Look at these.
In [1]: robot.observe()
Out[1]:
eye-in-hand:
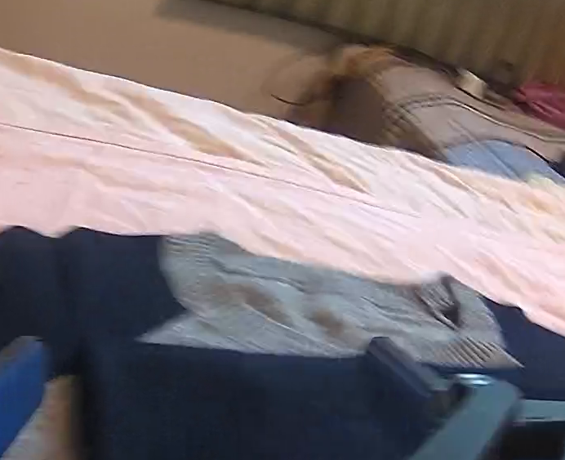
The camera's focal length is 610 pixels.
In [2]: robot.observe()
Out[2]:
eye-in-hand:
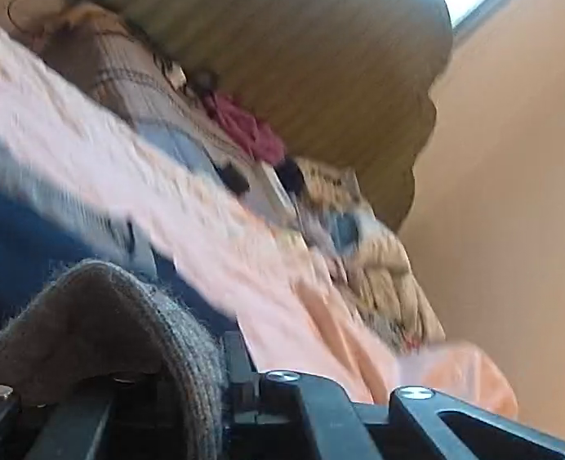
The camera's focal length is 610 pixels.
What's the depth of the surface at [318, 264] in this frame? 103.1 cm
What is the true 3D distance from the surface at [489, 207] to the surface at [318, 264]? 175.0 cm
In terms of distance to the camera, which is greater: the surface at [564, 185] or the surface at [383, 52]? The surface at [564, 185]
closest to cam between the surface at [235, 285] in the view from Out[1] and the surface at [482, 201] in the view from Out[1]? The surface at [235, 285] in the view from Out[1]
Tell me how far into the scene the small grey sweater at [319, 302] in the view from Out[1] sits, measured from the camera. 33.2 cm
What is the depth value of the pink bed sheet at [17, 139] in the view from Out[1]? 37.8 cm
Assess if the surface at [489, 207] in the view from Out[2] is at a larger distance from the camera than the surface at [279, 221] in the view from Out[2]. Yep
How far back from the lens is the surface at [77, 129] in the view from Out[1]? 42.3 cm
